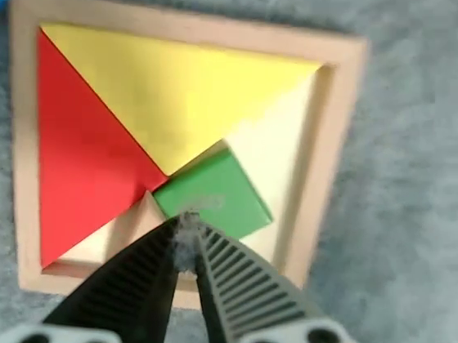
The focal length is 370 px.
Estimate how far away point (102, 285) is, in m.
0.094
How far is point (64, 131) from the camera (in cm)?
13.9
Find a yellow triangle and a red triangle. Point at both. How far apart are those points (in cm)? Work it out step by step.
Yellow triangle: pixel (178, 95), depth ≈ 13.5 cm
Red triangle: pixel (96, 171), depth ≈ 14.4 cm
Difference across the image ≈ 4.3 cm
Depth difference = 14.4 - 13.5 = 0.9 cm
Distance = √(difference across the image² + depth difference²) = √(4.3² + 0.9²) = 4.4 cm
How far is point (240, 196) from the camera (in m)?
0.147
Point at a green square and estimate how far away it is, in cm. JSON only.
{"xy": [218, 182], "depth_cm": 14.5}
